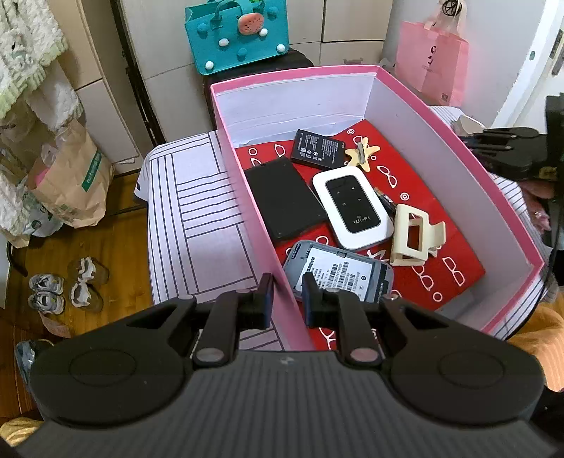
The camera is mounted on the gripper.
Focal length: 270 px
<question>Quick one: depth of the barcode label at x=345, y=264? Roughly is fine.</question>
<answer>Approx. 24 cm</answer>
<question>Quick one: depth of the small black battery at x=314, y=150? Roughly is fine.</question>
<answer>Approx. 31 cm</answer>
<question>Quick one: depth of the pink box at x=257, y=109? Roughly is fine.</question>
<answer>Approx. 28 cm</answer>
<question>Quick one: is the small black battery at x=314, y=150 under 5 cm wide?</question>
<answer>No</answer>
